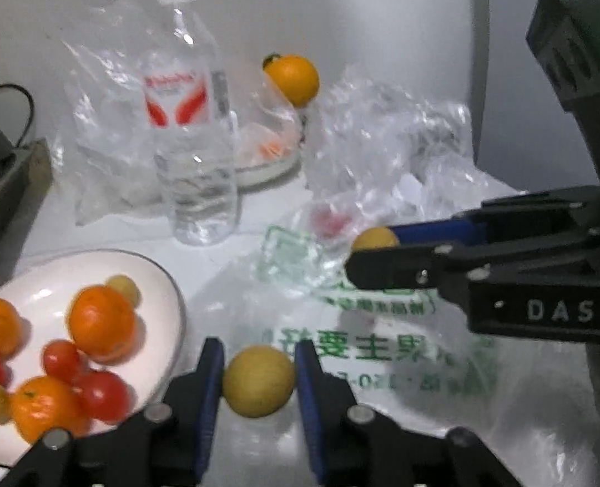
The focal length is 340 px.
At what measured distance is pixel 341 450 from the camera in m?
0.07

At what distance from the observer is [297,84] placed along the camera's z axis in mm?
487

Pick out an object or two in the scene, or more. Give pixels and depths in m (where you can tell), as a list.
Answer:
- white plate (159, 279): 0.207 m
- clear water bottle (192, 140)
- small yellow-brown fruit (259, 380): 0.100 m

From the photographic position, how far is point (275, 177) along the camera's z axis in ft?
1.35

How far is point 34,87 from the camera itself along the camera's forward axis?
393 millimetres

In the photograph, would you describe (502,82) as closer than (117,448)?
No

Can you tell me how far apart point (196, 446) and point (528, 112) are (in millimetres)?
657

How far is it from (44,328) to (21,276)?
50 millimetres

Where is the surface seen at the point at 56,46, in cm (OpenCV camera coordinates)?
(-38.0, -33.7, 37.8)

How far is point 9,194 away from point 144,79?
0.913 ft

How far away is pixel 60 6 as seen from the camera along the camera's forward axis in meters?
0.34

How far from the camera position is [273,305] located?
224 mm

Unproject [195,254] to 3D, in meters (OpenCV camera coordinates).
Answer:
(-0.090, 0.009, 0.282)

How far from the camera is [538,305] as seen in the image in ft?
0.23

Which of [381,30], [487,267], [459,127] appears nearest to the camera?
[487,267]

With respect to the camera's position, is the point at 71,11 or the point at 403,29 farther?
the point at 403,29

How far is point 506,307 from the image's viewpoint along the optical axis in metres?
0.08

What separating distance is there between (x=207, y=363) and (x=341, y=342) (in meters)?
0.12
